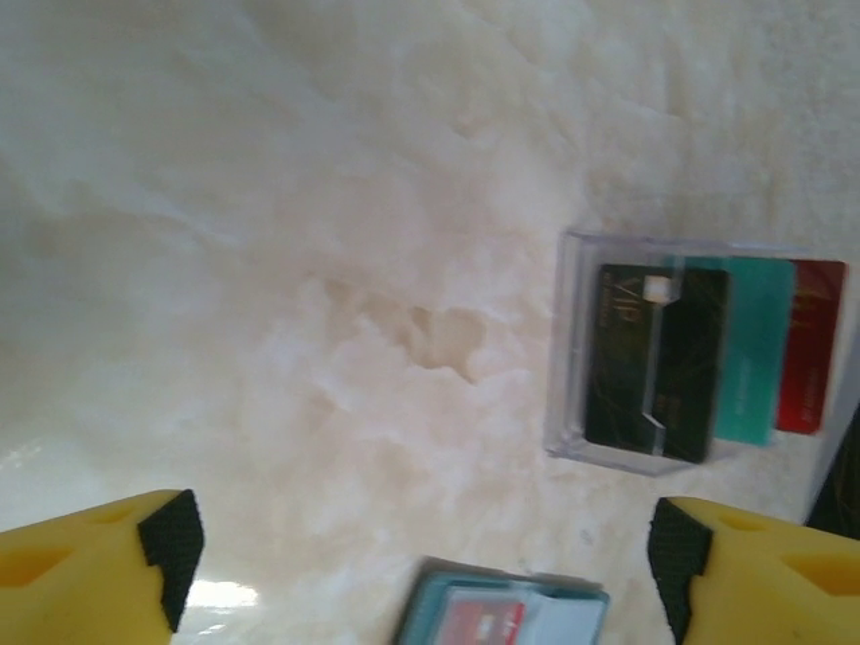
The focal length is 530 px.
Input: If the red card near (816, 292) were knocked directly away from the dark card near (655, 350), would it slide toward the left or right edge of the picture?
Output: Right
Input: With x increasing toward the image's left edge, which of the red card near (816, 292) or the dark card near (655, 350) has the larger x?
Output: The dark card
